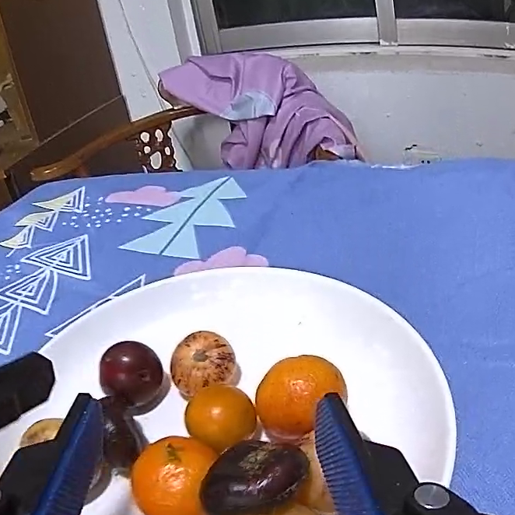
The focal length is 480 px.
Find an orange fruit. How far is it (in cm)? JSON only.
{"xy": [296, 382], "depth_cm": 22.6}
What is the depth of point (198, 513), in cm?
20.0
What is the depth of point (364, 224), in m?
0.405
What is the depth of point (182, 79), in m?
1.057
